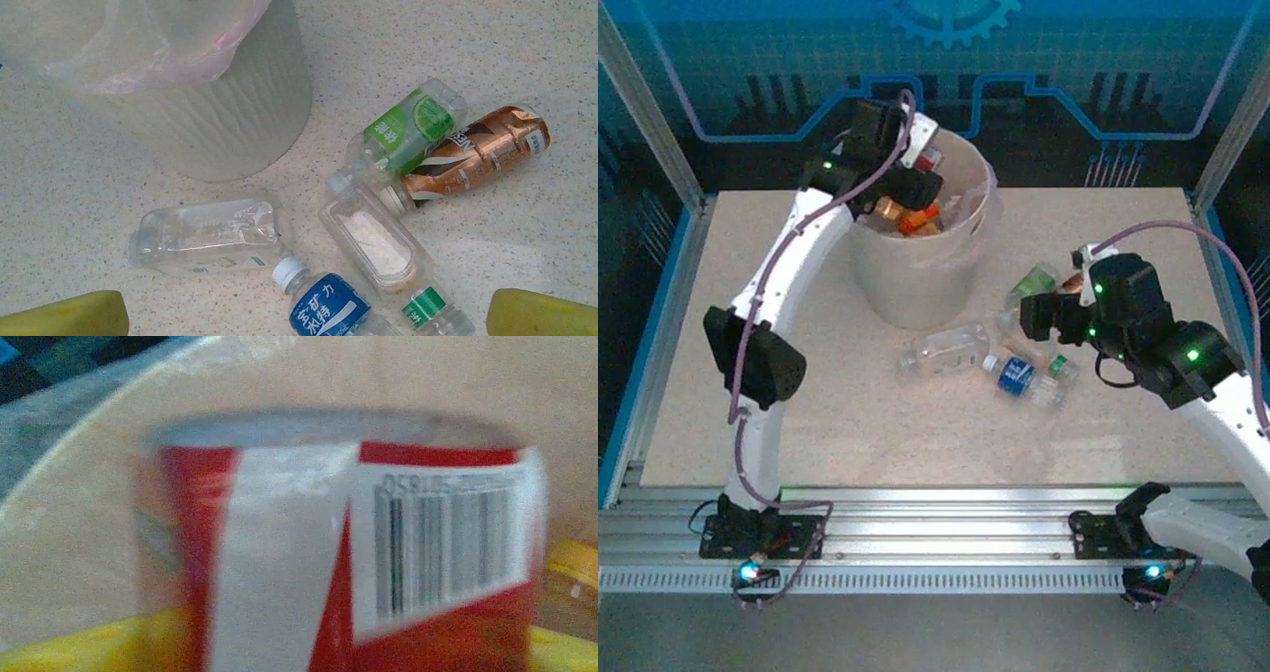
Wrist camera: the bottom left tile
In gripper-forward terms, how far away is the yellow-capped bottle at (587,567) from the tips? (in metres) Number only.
0.064
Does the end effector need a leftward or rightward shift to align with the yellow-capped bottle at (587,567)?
right
